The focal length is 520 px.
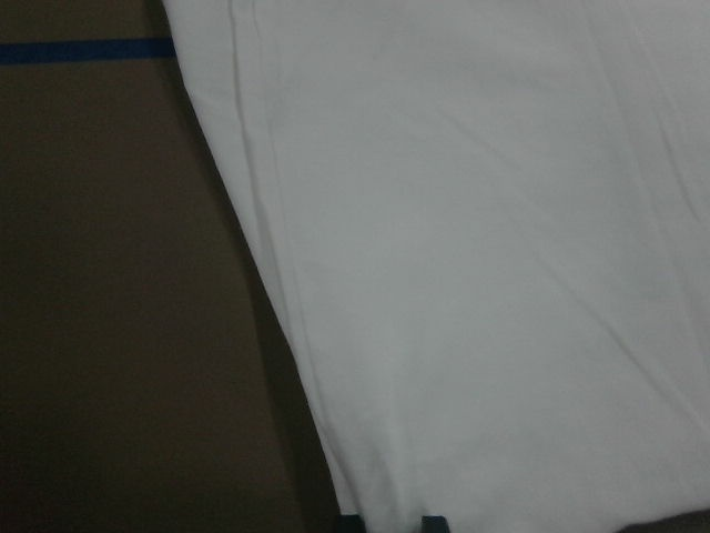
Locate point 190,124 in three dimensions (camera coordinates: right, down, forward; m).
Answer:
(-0.064, -0.056, 0.200)

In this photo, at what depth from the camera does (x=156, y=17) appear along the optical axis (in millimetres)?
214

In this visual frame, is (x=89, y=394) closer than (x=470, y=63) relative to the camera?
Yes

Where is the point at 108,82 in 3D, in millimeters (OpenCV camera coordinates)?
(-97, -73, 202)

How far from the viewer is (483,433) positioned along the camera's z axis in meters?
0.176

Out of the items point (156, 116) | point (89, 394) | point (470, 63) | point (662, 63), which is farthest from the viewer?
point (662, 63)

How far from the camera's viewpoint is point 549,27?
236 millimetres

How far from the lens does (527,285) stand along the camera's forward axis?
7.75 inches

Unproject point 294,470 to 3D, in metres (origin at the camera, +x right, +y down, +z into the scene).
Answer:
(-0.020, 0.065, 0.166)

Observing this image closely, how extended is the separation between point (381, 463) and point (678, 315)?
0.433 feet

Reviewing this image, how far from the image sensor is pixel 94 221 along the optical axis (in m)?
0.184

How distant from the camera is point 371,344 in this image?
0.178 m

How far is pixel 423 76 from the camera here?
21.7 centimetres

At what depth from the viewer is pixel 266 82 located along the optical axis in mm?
205

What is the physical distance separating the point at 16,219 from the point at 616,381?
22.3 centimetres

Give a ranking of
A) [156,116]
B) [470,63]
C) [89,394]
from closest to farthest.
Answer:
[89,394] < [156,116] < [470,63]

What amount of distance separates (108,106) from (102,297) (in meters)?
0.077

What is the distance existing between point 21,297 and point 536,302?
0.182m

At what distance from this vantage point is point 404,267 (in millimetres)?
190

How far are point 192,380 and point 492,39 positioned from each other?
18.8 cm

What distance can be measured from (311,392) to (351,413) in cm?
1.5

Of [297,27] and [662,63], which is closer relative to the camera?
[297,27]
